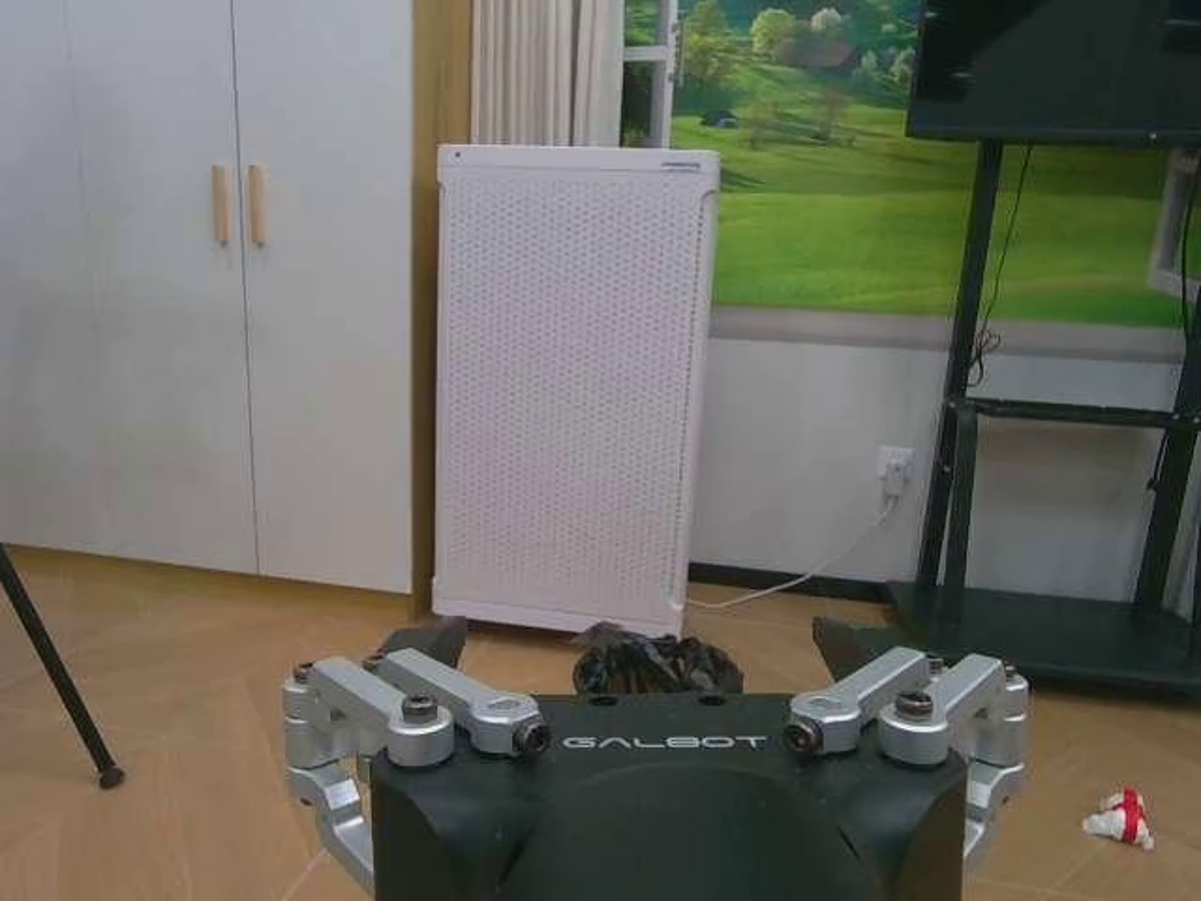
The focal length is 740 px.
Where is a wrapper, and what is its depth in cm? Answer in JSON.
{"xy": [1121, 817], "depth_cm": 113.2}
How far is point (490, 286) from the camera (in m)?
1.499
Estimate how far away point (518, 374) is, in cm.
152.4
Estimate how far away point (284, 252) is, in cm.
158.9
